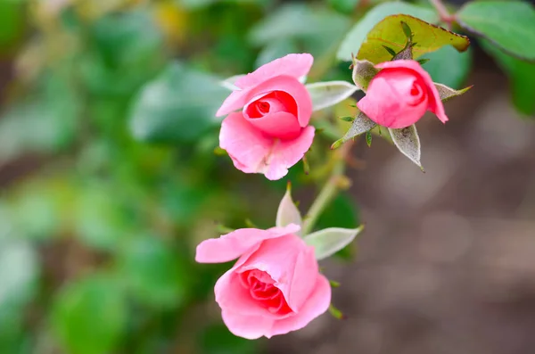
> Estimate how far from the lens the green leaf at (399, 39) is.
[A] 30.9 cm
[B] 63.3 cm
[A] 30.9 cm
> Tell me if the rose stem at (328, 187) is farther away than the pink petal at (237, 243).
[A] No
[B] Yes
[B] Yes
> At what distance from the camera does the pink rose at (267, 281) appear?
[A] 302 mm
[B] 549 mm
[A] 302 mm
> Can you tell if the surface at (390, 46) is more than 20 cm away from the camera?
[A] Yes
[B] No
[A] Yes
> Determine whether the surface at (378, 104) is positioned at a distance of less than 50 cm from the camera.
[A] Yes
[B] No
[A] Yes
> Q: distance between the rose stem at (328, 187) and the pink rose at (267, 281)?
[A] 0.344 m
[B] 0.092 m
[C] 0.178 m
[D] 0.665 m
[B] 0.092 m
